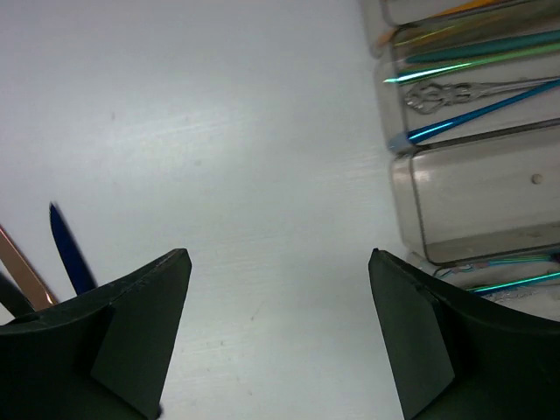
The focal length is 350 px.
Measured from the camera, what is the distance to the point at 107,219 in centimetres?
30.7

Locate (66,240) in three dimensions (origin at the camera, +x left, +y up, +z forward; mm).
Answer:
(191, -29, 311)

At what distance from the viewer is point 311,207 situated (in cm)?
29.1

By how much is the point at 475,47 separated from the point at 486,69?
0.065 feet

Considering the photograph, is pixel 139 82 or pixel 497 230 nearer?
pixel 497 230

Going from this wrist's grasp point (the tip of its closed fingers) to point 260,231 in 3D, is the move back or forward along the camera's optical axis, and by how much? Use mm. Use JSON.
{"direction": "forward", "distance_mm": 147}

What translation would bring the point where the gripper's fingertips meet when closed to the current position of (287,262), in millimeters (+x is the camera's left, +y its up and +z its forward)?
(-9, -26, 146)

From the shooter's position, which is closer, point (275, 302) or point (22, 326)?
point (22, 326)

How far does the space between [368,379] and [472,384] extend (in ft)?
0.835

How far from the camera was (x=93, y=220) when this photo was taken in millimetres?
309

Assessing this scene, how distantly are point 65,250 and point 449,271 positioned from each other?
0.334 metres

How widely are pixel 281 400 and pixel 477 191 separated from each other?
0.801 ft

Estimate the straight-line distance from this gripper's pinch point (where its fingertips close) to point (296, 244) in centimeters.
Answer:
14.6

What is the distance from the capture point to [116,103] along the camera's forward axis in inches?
11.86

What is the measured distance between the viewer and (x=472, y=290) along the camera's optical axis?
274 mm

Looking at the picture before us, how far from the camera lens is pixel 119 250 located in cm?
30.8

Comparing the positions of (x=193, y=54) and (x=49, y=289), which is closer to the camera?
(x=193, y=54)

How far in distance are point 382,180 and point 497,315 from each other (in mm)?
220

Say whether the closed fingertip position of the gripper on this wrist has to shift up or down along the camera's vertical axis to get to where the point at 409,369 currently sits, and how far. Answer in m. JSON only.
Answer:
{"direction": "down", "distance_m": 0.027}

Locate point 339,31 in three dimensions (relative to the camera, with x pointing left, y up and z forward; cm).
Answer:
(-5.1, 14.6, 28.2)

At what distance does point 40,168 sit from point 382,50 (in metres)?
0.317

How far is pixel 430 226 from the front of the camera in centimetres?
28.2

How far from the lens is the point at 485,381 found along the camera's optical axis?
64 millimetres

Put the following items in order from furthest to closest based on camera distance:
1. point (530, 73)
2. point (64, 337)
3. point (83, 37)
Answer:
point (83, 37) → point (530, 73) → point (64, 337)

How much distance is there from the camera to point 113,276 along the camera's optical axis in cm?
31.0

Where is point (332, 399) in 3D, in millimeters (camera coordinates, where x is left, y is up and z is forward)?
(-48, -166, 298)

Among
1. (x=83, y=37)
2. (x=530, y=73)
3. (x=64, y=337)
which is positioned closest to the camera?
(x=64, y=337)
